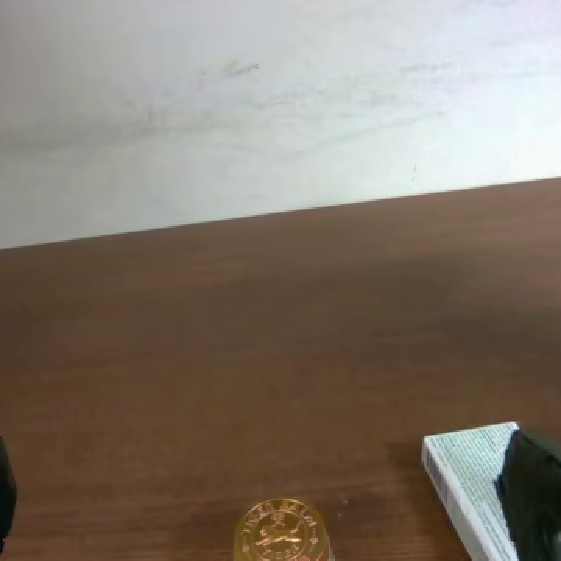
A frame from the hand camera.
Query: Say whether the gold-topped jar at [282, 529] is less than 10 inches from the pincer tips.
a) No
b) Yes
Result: b
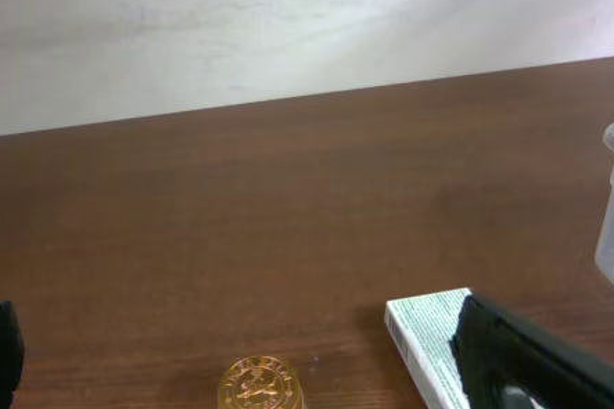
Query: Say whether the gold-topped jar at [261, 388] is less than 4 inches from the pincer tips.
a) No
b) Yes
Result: a
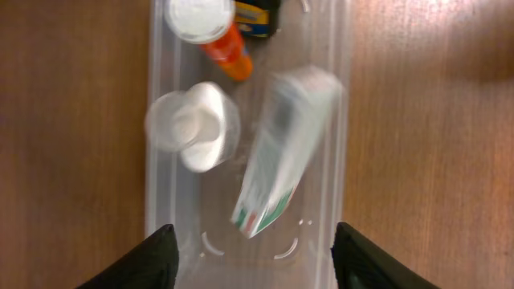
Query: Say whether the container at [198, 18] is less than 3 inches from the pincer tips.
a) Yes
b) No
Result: b
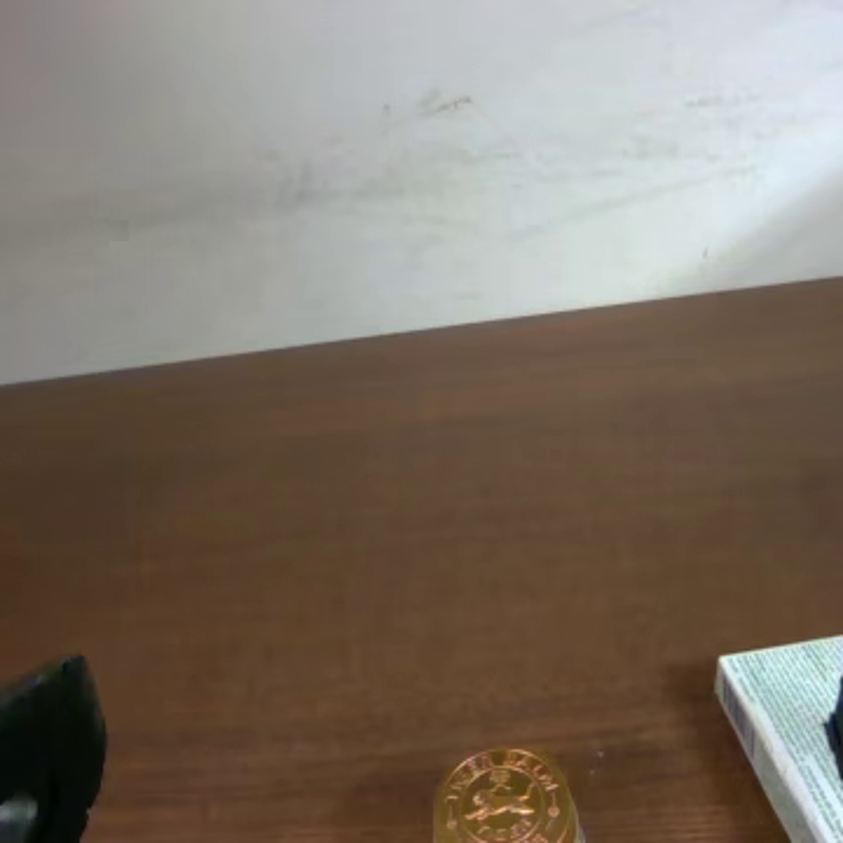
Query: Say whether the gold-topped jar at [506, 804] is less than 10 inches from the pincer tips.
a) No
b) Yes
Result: b
